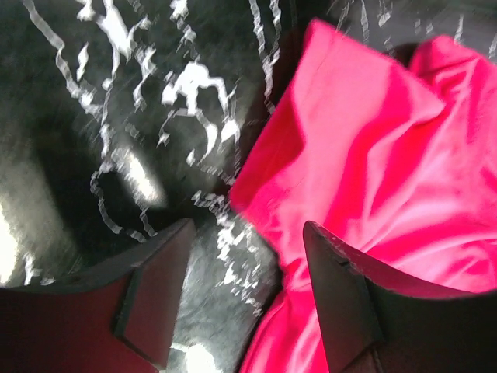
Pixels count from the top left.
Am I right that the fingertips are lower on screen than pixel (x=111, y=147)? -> Yes.
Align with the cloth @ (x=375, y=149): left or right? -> Horizontally, the cloth is offset from the gripper to the right.
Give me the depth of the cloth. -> As far as I can tell, the cloth is 19.0 centimetres from the camera.
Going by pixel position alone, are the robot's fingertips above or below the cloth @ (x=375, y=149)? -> The robot's fingertips appear below the cloth @ (x=375, y=149) in the picture.
